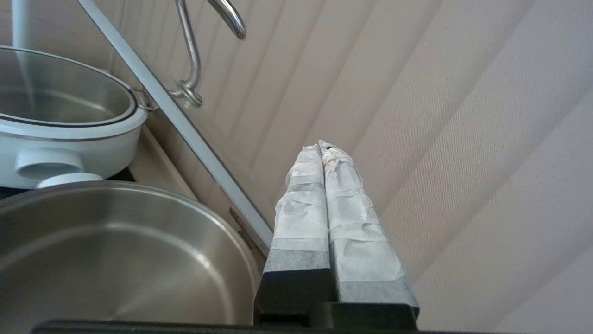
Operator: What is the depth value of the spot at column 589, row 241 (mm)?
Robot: Close to 227 millimeters.
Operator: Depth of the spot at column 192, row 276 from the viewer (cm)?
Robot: About 44.5 centimeters from the camera.
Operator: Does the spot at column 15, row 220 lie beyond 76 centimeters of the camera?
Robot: no
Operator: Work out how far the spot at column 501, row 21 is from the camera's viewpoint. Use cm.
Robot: Approximately 25.7 centimeters.
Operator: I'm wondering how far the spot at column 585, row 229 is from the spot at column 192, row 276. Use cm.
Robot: Looks like 45.4 centimeters.
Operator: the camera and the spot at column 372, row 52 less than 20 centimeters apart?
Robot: no
